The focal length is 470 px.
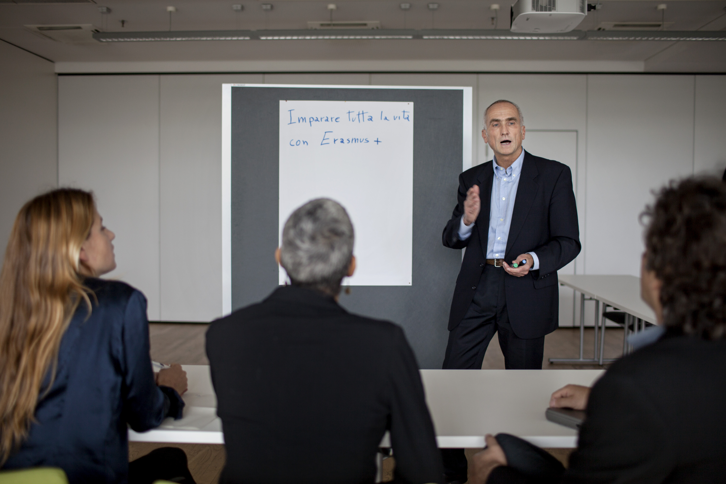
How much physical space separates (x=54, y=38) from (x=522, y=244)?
17.7 ft

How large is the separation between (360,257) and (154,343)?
3551mm

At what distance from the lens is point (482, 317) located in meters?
2.21

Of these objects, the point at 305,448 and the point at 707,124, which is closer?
the point at 305,448

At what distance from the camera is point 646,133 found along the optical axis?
224 inches

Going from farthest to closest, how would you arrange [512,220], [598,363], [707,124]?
[707,124], [598,363], [512,220]

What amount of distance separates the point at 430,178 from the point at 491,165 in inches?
14.0

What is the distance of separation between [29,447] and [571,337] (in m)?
5.45

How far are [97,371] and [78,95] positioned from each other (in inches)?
234

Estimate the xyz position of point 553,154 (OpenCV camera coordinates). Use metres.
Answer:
(2.32, -1.06, 5.70)

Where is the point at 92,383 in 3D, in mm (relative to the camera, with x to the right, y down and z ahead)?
(-644, 336, 1113)

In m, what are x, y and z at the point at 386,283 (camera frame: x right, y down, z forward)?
(0.13, 0.23, 2.58)

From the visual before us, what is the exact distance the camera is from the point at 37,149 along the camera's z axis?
5598mm

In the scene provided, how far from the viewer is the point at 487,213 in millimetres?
2270

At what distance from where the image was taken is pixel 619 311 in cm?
451

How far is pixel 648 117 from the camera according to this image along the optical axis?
5660 mm

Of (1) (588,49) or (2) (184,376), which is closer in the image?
(2) (184,376)

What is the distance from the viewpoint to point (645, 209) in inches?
35.3

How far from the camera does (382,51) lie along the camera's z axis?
5.28 meters

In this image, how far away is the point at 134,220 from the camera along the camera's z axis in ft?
19.5

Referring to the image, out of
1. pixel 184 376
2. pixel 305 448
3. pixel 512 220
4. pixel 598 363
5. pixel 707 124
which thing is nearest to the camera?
pixel 305 448

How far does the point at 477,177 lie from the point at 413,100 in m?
0.58

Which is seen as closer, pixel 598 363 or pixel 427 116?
pixel 427 116
